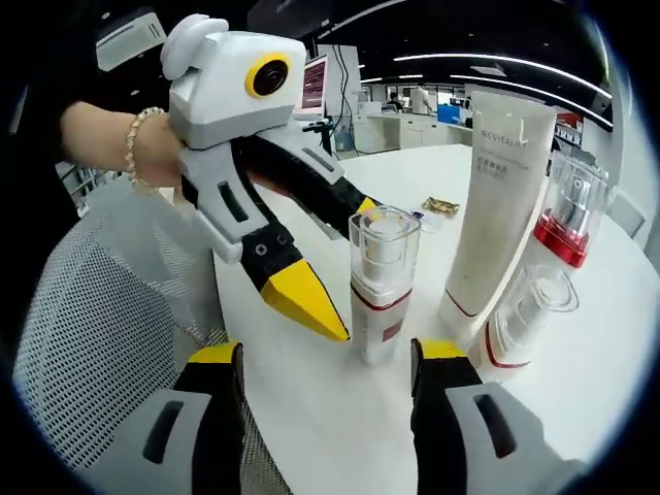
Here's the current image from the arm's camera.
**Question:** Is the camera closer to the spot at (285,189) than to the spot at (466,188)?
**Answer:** Yes

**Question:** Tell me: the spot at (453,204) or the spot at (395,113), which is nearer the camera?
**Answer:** The spot at (453,204)

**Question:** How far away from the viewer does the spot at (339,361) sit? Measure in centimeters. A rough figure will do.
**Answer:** About 16 centimetres

